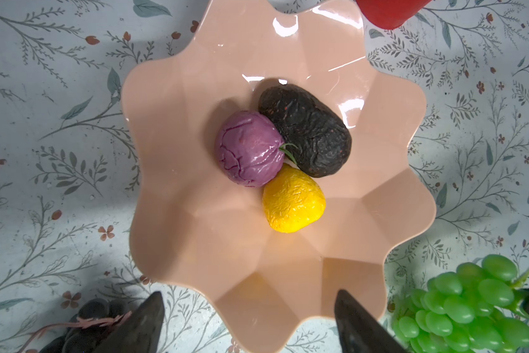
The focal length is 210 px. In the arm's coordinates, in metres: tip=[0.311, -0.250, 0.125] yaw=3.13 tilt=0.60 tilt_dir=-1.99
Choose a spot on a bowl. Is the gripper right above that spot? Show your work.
Bowl: pixel (270, 277)
Going straight down, the gripper lands at: (220, 258)
Error right in the image: about 0.044 m
Error up in the image: about -0.019 m
Image right, in the arm's axes = (cos(yaw), sin(yaw)) = (cos(3.13), sin(3.13)) = (-1.000, 0.012)
Image up, in the arm's axes = (-sin(yaw), cos(yaw)) = (-0.012, -1.000)
Move = error right * image right + error up * image up = 0.044 * (-1.000, 0.012) + (-0.019) * (-0.012, -1.000) = (-0.044, 0.020) m
New position = tip + move = (0.311, -0.250) + (-0.044, 0.020) = (0.267, -0.230) m
Length of the move = sqrt((-0.044)^2 + 0.020^2) = 0.048 m
Lined up (within 0.02 m)? 0.048 >= 0.02, so no
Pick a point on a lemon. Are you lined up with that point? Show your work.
Lemon: pixel (293, 195)
Going straight down, the gripper lands at: (220, 258)
Error right in the image: about 0.053 m
Error up in the image: about 0.047 m
Image right, in the arm's axes = (cos(yaw), sin(yaw)) = (cos(3.13), sin(3.13)) = (-1.000, 0.012)
Image up, in the arm's axes = (-sin(yaw), cos(yaw)) = (-0.012, -1.000)
Move = error right * image right + error up * image up = 0.053 * (-1.000, 0.012) + 0.047 * (-0.012, -1.000) = (-0.054, -0.046) m
New position = tip + move = (0.311, -0.250) + (-0.054, -0.046) = (0.257, -0.296) m
Length of the move = sqrt((-0.054)^2 + (-0.046)^2) = 0.071 m
Lined up (within 0.02 m)? 0.071 >= 0.02, so no
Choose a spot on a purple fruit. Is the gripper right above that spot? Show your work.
Purple fruit: pixel (249, 154)
Going straight down, the gripper lands at: (220, 258)
Error right in the image: about 0.017 m
Error up in the image: about 0.073 m
Image right, in the arm's axes = (cos(yaw), sin(yaw)) = (cos(3.13), sin(3.13)) = (-1.000, 0.012)
Image up, in the arm's axes = (-sin(yaw), cos(yaw)) = (-0.012, -1.000)
Move = error right * image right + error up * image up = 0.017 * (-1.000, 0.012) + 0.073 * (-0.012, -1.000) = (-0.018, -0.073) m
New position = tip + move = (0.311, -0.250) + (-0.018, -0.073) = (0.293, -0.323) m
Length of the move = sqrt((-0.018)^2 + (-0.073)^2) = 0.075 m
Lined up (within 0.02 m)? 0.075 >= 0.02, so no
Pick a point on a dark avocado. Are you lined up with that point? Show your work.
Dark avocado: pixel (309, 127)
Going straight down, the gripper lands at: (220, 258)
Error right in the image: about 0.066 m
Error up in the image: about 0.096 m
Image right, in the arm's axes = (cos(yaw), sin(yaw)) = (cos(3.13), sin(3.13)) = (-1.000, 0.012)
Image up, in the arm's axes = (-sin(yaw), cos(yaw)) = (-0.012, -1.000)
Move = error right * image right + error up * image up = 0.066 * (-1.000, 0.012) + 0.096 * (-0.012, -1.000) = (-0.067, -0.095) m
New position = tip + move = (0.311, -0.250) + (-0.067, -0.095) = (0.244, -0.345) m
Length of the move = sqrt((-0.067)^2 + (-0.095)^2) = 0.116 m
Lined up (within 0.02 m)? 0.116 >= 0.02, so no
